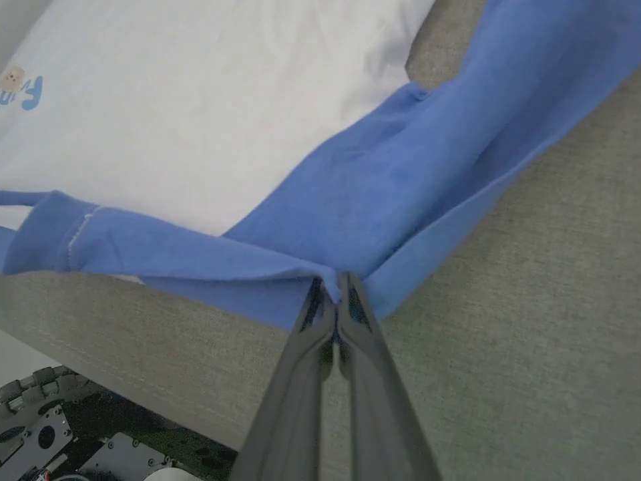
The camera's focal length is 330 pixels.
<question>What depth would a depth sensor at the camera report for the point at [446, 415] in cm? Just the number.</question>
<answer>12.9</answer>
<question>What distance separates the point at [294, 108] from the camera in cm? Just the number.</question>
<answer>16.8</answer>
<question>Can the camera see the garment right now?</question>
<answer>Yes.</answer>
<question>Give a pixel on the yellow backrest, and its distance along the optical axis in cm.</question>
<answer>Not in view.</answer>
